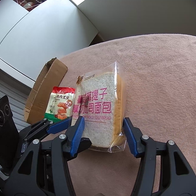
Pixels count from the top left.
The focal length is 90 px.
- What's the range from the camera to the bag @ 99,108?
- 109 mm
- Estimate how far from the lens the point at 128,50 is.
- 177 mm
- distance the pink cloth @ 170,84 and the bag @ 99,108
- 106 mm
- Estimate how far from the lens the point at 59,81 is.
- 308 mm
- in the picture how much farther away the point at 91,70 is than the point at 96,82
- 104 mm
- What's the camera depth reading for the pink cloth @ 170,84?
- 103 mm
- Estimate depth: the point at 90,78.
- 131 mm
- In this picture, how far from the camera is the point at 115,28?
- 565 mm
